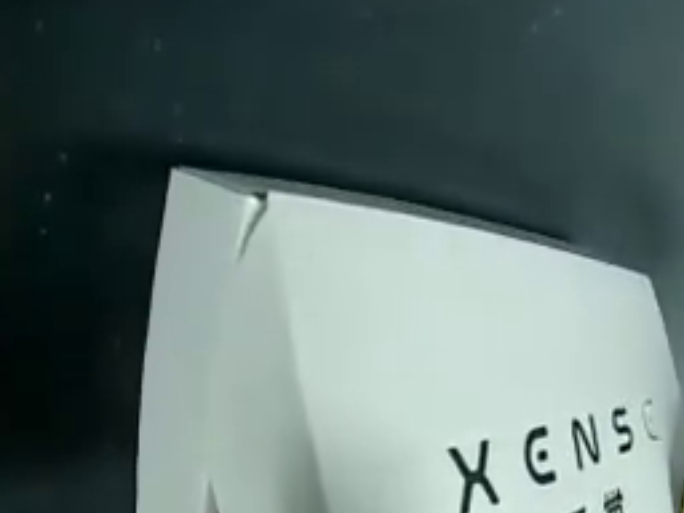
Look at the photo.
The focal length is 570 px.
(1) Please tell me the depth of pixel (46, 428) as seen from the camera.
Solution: About 5.0in.
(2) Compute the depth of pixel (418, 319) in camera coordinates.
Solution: About 5.2in.
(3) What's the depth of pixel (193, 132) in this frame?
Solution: About 5.3in.
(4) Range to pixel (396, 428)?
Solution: About 4.7in.
